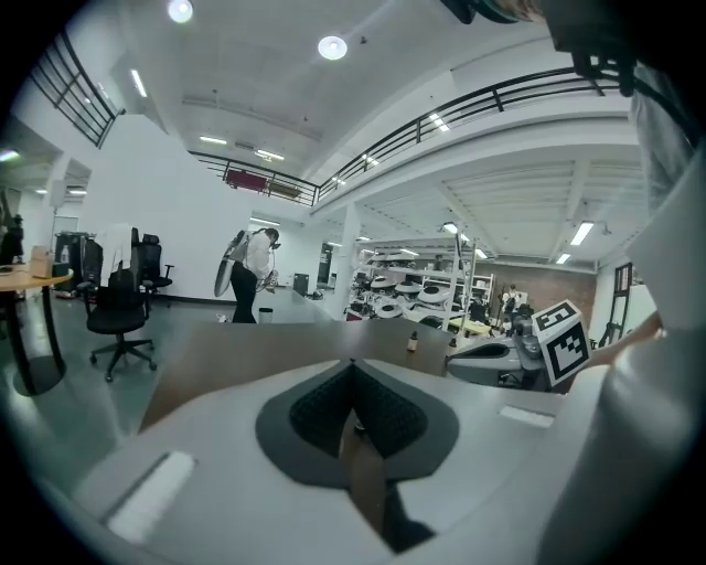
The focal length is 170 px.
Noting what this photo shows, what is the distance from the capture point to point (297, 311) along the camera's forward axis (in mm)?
3476

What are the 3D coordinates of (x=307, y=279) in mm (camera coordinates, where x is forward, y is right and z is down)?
(6165, -1699, -3)

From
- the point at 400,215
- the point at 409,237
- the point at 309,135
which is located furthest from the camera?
the point at 309,135

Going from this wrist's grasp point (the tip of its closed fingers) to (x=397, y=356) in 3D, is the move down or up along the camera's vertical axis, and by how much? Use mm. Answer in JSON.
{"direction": "down", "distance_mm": 211}

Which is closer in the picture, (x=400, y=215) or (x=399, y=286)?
(x=399, y=286)

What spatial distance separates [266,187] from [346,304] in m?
4.220

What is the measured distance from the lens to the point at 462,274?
1632 mm

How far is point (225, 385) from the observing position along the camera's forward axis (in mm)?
253

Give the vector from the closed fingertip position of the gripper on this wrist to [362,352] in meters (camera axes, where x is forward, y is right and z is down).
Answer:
(0.425, 0.026, 0.193)

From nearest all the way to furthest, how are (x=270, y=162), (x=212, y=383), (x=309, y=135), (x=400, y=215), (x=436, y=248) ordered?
1. (x=212, y=383)
2. (x=436, y=248)
3. (x=400, y=215)
4. (x=309, y=135)
5. (x=270, y=162)

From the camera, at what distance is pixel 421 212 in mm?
3463

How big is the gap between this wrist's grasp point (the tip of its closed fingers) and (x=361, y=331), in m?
0.653

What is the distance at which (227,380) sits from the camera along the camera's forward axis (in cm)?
26.9

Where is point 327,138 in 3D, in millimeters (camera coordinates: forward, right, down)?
(4634, -853, -4802)

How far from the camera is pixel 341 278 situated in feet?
10.340

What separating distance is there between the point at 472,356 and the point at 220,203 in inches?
151.97

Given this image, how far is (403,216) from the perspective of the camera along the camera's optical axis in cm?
397.7

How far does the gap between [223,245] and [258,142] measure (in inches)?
229.66

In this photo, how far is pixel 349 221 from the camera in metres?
3.119

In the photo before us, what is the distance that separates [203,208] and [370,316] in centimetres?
355.4

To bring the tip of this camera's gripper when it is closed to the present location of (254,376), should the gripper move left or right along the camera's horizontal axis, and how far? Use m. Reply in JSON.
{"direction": "left", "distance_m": 0.225}

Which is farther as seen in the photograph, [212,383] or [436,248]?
[436,248]

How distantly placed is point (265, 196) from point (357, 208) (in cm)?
294.5

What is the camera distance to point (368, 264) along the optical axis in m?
2.756

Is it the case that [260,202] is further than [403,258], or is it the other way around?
[260,202]

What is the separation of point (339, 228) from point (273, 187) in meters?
2.587

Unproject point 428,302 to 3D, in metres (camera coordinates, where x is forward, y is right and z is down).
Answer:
(1.722, 0.834, 0.253)
